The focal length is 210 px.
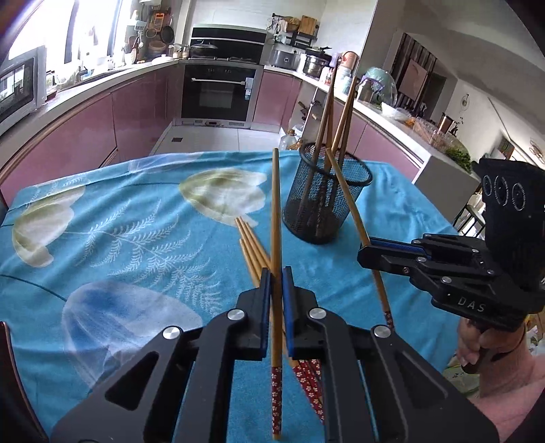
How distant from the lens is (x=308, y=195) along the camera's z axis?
0.737ft

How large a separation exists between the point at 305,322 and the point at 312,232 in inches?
6.93

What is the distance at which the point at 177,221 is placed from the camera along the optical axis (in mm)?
230

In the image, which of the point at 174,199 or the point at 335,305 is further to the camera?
the point at 174,199

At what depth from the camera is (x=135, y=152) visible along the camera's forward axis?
111.2 centimetres

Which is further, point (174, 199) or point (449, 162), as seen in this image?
point (449, 162)

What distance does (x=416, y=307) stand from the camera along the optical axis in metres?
0.21

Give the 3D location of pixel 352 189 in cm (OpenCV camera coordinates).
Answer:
(7.8, -3.1, 20.0)

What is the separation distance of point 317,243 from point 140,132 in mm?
1448

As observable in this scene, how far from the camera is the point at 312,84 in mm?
1487

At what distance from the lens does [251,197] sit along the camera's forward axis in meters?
0.29

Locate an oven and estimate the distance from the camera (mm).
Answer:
[218, 92], 1886 mm

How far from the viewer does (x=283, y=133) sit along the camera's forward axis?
7.330 feet

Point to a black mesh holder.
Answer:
(324, 201)

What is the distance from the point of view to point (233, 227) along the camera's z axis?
0.807 feet

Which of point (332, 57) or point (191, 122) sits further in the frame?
point (191, 122)

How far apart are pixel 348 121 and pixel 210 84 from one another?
217.3 centimetres

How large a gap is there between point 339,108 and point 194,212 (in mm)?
1218

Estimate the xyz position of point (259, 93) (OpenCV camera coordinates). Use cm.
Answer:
(-16.2, -137.7, 197.8)

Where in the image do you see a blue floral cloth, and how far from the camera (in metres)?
(136, 221), 0.213 metres

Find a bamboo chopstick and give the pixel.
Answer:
(276, 218)
